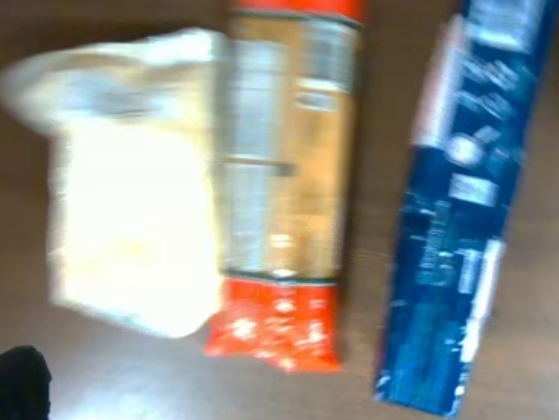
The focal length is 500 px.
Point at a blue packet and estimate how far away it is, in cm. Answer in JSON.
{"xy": [494, 40], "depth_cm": 28.0}
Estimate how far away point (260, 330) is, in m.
0.357
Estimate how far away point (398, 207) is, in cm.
36.5
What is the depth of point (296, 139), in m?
0.343
